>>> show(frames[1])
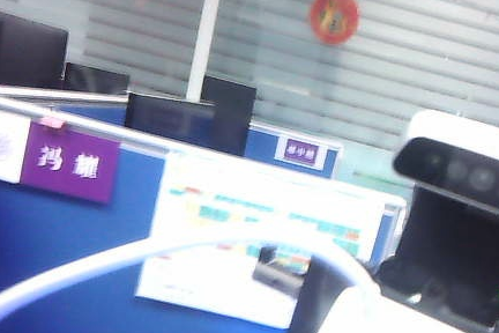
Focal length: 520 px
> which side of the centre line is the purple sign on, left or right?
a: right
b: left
b: left
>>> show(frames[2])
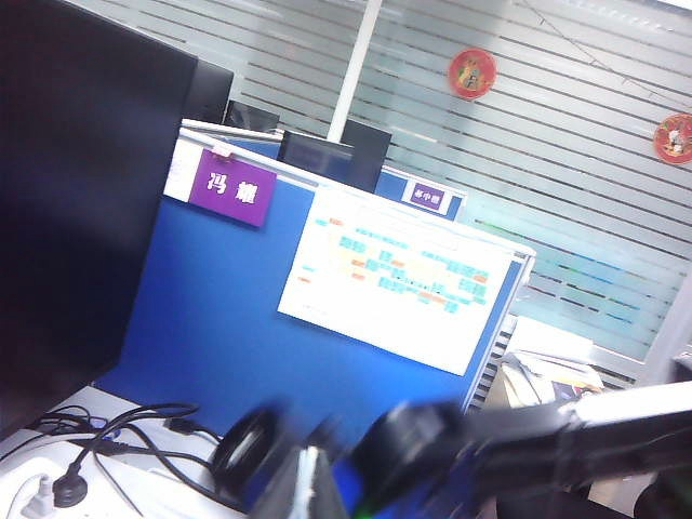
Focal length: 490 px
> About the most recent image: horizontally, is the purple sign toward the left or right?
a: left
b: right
a: left
